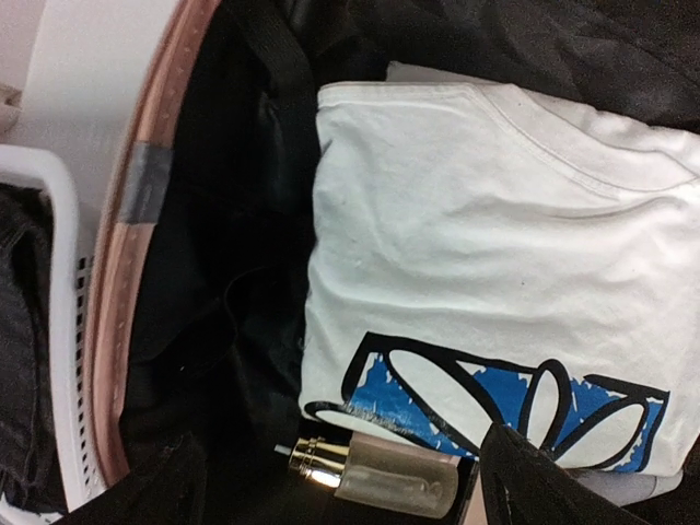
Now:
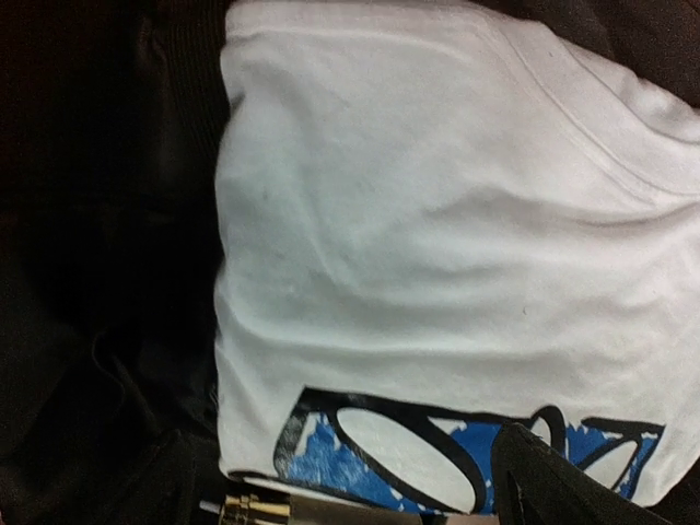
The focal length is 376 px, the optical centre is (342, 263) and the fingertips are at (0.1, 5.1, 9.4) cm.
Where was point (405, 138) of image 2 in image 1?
[428, 165]
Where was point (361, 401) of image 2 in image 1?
[407, 345]
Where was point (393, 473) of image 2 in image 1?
[430, 407]
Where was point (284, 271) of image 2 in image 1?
[355, 251]
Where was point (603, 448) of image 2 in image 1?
[610, 407]
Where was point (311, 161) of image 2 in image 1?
[371, 181]
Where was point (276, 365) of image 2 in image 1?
[347, 316]
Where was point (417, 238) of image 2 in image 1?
[441, 230]
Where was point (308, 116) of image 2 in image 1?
[369, 153]
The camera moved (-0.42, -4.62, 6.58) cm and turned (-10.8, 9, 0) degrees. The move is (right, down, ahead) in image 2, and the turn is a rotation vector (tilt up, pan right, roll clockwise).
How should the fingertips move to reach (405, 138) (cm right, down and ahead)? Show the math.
Same point in image 1: (428, 165)
Lens distortion: small
Without the rotation = (428, 165) rotated by (10.8, -9, 0) degrees = (371, 88)
Parallax in y = 88 - 138 = -50 px
Pixels from centre = 88 - 263 = -175 px
Depth = (focal length × move down - pixels from centre × move ahead) / parallax = (376 × (-4.62) - (-175) × 6.58) / (-50) = (-1737.12 - (-1151.5)) / (-50) = -585.62 / (-50) = 11.7 cm
Right of the camera ≈ 2.1 cm
Down from the camera ≈ -4.1 cm
From the fingertips = (right, down, depth) - fingertips = (2.1, -4.1, 11.7) - (0.1, 5.1, 9.4) = (2.0, -9.2, 2.3) cm
If I closed now, would that point be between the fingertips? no
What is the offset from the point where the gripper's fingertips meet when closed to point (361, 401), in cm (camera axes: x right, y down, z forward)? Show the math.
Same point in image 1: (407, 345)
Lens distortion: small
Without the rotation = (407, 345) rotated by (10.8, -9, 0) degrees = (346, 272)
Parallax in y = 272 - 401 = -129 px
Pixels from centre = 272 - 263 = 9 px
Depth = (focal length × move down - pixels from centre × move ahead) / parallax = (376 × (-4.62) - 9 × 6.58) / (-129) = (-1737.12 - 59.22) / (-129) = -1796.34 / (-129) = 13.9 cm
Right of the camera ≈ 0.7 cm
Down from the camera ≈ 5.4 cm
From the fingertips = (right, down, depth) - fingertips = (0.7, 5.4, 13.9) - (0.1, 5.1, 9.4) = (0.6, 0.3, 4.5) cm
If I closed now, would that point be between the fingertips? no
